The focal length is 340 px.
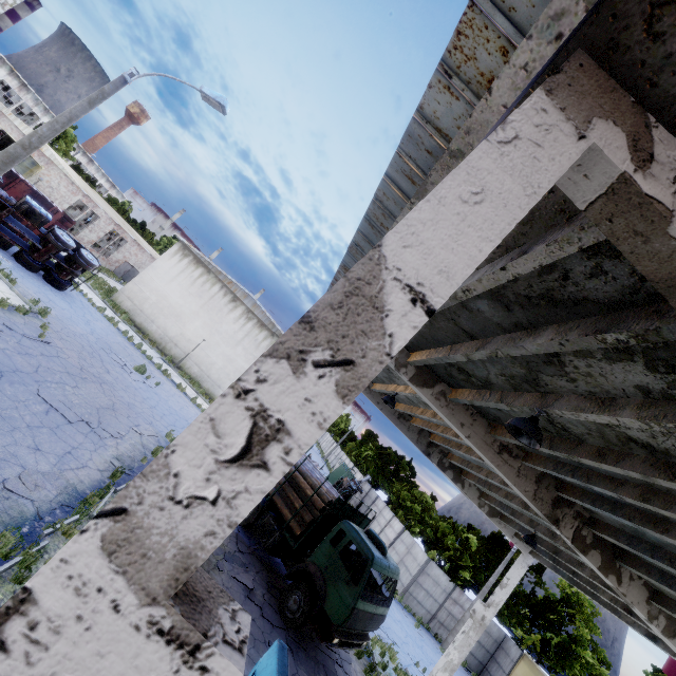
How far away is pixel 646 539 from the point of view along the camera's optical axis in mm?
6730

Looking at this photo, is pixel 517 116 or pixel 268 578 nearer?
pixel 517 116

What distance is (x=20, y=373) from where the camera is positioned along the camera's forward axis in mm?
10836

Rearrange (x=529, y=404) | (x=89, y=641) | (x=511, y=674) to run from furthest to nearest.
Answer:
(x=511, y=674) → (x=529, y=404) → (x=89, y=641)

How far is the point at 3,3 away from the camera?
13.1 metres

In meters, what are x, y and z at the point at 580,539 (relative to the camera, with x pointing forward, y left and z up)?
(7.83, -5.62, -4.66)

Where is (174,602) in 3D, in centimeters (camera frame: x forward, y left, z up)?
(120, 58, -94)

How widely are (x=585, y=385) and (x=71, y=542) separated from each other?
5046 millimetres

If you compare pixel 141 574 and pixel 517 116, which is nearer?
pixel 141 574

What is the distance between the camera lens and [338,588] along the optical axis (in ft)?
36.1

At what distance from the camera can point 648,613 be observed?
25.8 ft

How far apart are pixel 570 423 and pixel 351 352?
5475 mm

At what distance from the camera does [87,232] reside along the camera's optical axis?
115 ft

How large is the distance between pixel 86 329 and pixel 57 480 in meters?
13.3

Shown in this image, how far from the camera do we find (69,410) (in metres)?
11.2

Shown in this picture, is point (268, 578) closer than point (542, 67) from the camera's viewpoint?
No

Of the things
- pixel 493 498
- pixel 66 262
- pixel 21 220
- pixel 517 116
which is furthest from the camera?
pixel 21 220

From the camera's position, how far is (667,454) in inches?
167

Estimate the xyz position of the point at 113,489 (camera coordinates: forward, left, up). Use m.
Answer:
(9.63, 6.40, -4.32)

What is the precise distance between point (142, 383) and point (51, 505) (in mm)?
12189

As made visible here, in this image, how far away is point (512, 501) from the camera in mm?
11469

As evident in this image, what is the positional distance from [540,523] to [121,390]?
1817cm

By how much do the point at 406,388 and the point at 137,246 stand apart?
44.7 metres
